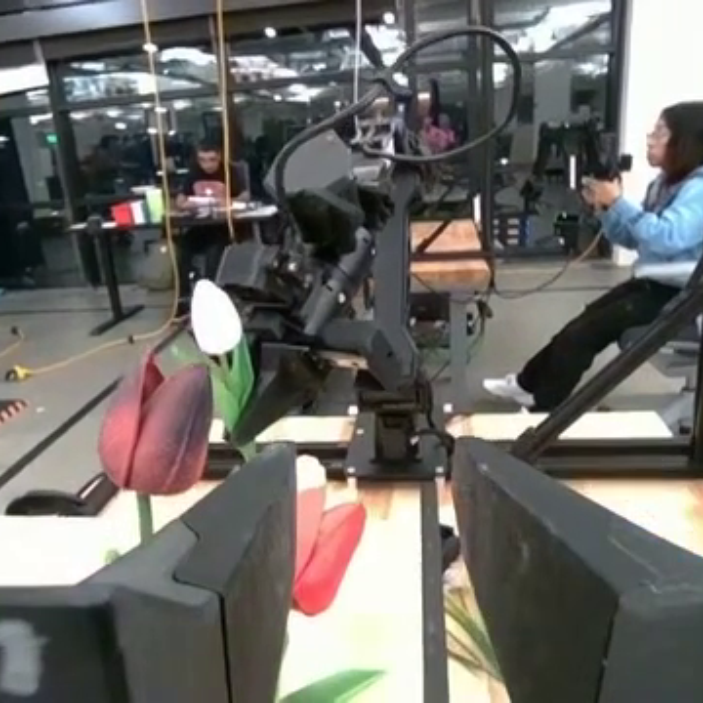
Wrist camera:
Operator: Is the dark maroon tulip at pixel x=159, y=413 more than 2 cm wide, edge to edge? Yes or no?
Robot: yes
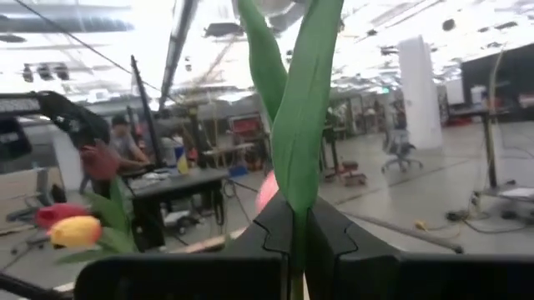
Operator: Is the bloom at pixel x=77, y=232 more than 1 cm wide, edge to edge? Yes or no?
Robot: yes
